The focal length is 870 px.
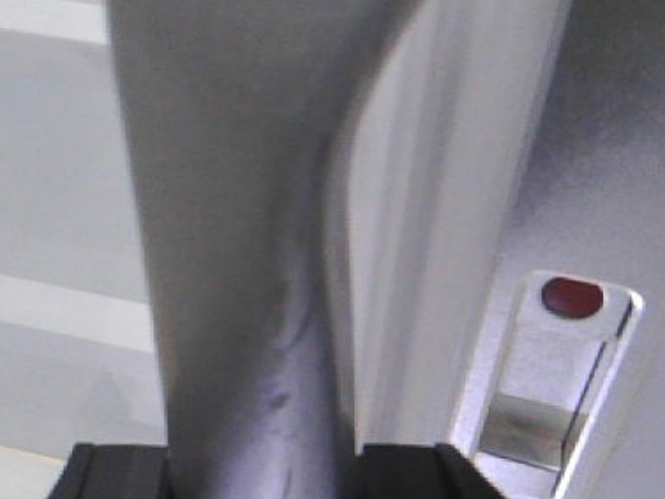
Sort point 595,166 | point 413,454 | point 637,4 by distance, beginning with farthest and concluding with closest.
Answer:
point 595,166, point 637,4, point 413,454

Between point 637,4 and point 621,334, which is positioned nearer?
point 637,4

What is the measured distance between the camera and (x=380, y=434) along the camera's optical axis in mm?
262

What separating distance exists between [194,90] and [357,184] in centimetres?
13.2

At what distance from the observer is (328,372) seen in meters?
0.090

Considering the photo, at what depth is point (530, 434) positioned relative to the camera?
0.216 m

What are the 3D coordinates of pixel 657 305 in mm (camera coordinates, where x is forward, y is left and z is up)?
(183, -65, -12)

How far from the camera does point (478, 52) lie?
0.170m

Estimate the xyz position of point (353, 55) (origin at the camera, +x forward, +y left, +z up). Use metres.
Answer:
(0.061, -0.001, 0.013)

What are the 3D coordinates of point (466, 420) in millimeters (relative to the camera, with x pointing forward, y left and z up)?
(217, -33, -42)

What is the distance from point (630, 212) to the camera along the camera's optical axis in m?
0.171

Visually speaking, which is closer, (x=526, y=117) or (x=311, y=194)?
(x=311, y=194)

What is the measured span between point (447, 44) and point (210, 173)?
0.384 ft

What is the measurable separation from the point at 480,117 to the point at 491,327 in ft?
0.160

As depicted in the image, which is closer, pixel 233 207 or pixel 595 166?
pixel 233 207

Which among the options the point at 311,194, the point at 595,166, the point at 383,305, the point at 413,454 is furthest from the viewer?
the point at 383,305

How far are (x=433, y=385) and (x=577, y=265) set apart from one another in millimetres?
57

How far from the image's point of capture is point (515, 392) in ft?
0.689

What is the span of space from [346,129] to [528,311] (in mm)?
132

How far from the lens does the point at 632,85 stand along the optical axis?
0.154m

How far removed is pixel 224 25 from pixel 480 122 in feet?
0.391

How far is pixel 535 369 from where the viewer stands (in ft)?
0.667

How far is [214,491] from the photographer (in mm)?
98
